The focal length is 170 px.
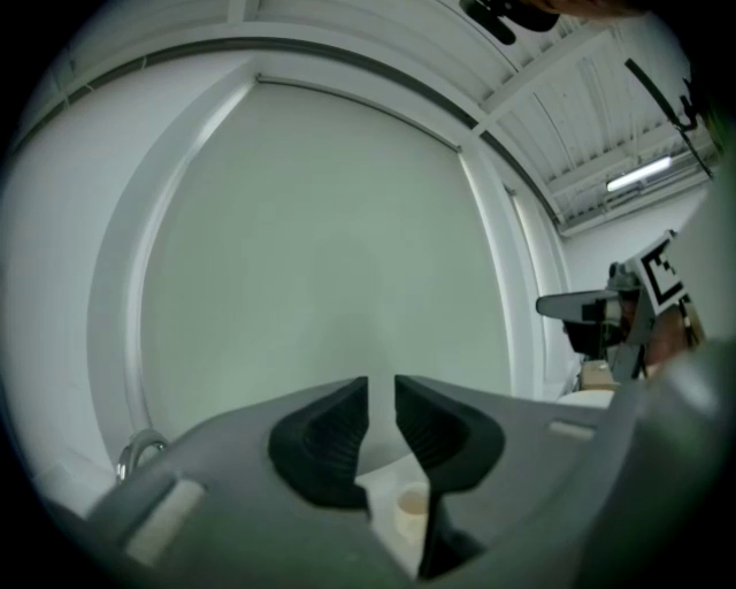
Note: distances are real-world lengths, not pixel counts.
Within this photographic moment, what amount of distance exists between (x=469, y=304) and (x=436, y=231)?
0.381m

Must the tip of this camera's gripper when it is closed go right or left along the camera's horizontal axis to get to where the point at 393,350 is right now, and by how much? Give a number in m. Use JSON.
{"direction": "right", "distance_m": 0.064}

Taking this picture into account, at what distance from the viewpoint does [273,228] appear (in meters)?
0.454

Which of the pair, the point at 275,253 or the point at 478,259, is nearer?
the point at 275,253

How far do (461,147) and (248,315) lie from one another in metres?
1.938

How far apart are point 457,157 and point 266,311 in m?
1.746

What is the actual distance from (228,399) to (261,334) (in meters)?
0.193

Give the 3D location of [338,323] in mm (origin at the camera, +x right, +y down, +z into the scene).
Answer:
(-94, 89, 483)

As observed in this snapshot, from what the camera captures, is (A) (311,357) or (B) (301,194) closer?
(A) (311,357)

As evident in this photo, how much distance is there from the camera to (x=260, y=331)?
1.280ft

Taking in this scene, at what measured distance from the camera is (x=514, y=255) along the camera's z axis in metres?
0.922

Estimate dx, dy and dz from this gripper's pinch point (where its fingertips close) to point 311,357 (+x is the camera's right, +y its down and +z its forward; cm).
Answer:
(-16.9, 11.9, 32.1)

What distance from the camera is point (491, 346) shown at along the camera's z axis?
79.7 centimetres

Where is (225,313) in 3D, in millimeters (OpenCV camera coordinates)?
(-367, 53, 361)

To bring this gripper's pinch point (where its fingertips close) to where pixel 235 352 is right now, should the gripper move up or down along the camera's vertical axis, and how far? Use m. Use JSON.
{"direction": "down", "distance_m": 0.096}

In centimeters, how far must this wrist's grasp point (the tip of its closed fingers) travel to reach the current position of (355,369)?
40.6

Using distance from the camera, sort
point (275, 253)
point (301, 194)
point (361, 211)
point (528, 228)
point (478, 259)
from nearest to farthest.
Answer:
1. point (275, 253)
2. point (301, 194)
3. point (361, 211)
4. point (478, 259)
5. point (528, 228)

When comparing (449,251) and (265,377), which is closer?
(265,377)

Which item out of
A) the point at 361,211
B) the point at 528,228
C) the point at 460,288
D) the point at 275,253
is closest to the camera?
the point at 275,253

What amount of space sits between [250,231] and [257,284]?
0.528ft

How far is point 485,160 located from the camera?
3.639ft

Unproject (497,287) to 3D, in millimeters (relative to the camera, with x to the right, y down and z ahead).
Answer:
(775, -33, 935)

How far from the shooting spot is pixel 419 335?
1.953 feet

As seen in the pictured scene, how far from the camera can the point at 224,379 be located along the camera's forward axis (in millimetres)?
326

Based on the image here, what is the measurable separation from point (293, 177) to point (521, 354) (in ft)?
4.807

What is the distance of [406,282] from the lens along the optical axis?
0.618 m

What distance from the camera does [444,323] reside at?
0.662m
